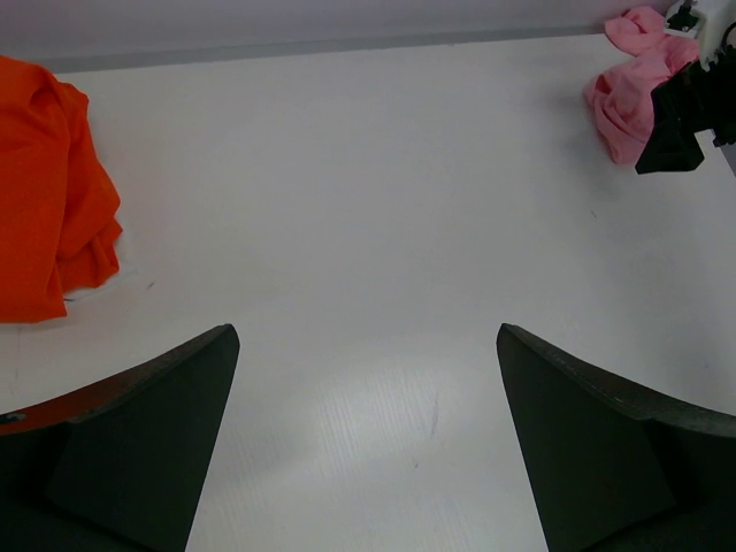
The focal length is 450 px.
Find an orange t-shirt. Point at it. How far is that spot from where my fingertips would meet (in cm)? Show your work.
Where the fingertips would meet: pixel (366, 335), depth ≈ 14.9 cm
Orange t-shirt: pixel (45, 196), depth ≈ 35.5 cm
Ahead = object depth − fingertip depth = 35.5 − 14.9 = 20.6 cm
Right of the fingertips ≈ -25.8 cm
Down from the fingertips ≈ -8.6 cm
Straight-line distance = √(ahead² + right² + down²) = √(20.6² + (-25.8)² + (-8.6)²) = 34.1 cm
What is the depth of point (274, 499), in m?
0.413
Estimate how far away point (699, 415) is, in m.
0.075
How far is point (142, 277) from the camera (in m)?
0.440
